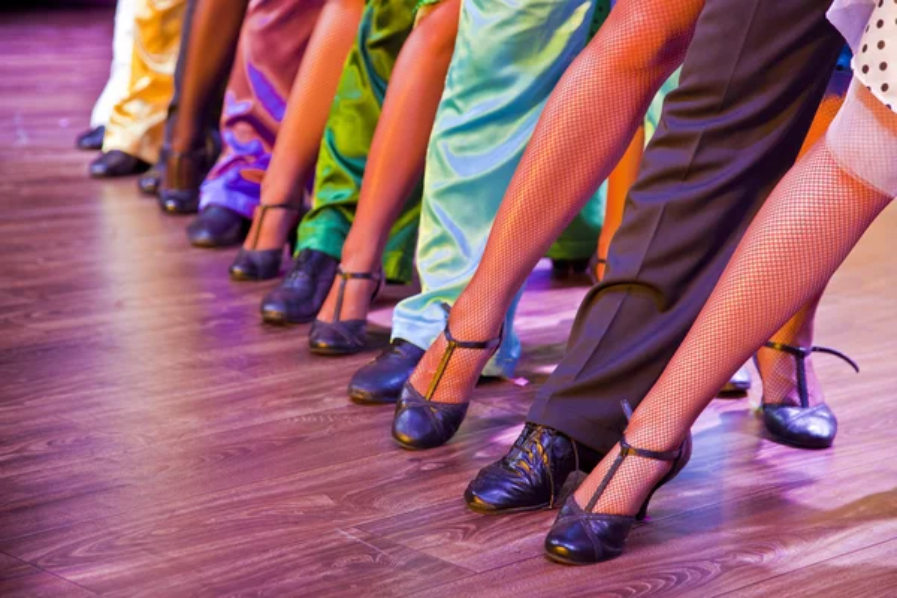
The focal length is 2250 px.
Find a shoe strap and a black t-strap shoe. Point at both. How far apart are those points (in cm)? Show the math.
Shoe strap: pixel (803, 368), depth ≈ 298.5 cm
Black t-strap shoe: pixel (805, 414), depth ≈ 292.8 cm
Gap across the image ≈ 5.9 cm
Depth gap = 298.5 - 292.8 = 5.7 cm
Total distance = √(gap across the image² + depth gap²) = √(5.9² + 5.7²) = 8.2 cm
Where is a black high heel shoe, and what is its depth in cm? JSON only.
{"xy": [600, 526], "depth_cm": 253.2}
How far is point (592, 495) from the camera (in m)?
2.555
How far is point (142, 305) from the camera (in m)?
3.492
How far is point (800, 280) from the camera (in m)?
2.448
